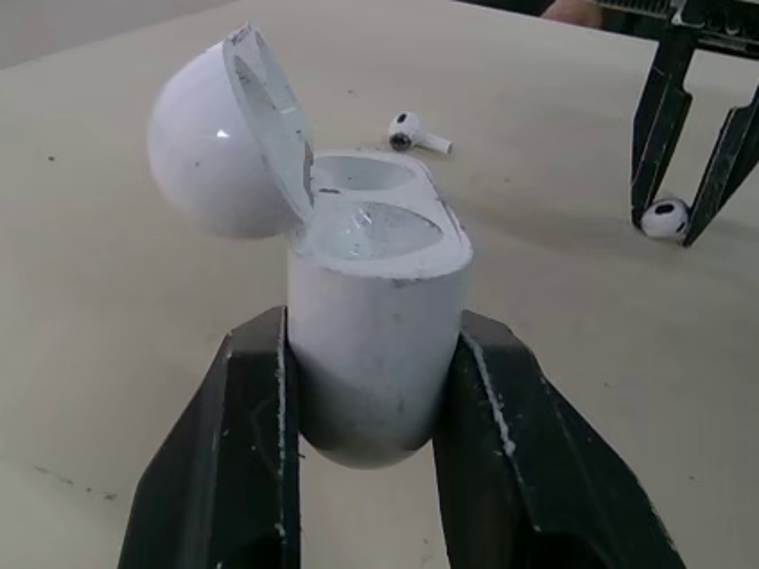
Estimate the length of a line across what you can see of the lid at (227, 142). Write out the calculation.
Real size ≈ 1.9 cm
Edge pixels: (188, 64), (273, 234)
Apparent size = √((273 − 188)² + (234 − 64)²) = 190 px
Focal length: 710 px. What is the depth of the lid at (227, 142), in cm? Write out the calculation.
Distance = focal length × real size ÷ apparent size = 710 × 1.9 ÷ 190 = 7.1 cm
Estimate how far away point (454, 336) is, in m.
0.079
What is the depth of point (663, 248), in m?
0.250
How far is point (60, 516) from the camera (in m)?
0.134
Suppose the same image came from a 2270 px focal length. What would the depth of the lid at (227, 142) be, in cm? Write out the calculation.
Distance = focal length × real size ÷ apparent size = 2270 × 1.9 ÷ 190 = 22.7 cm
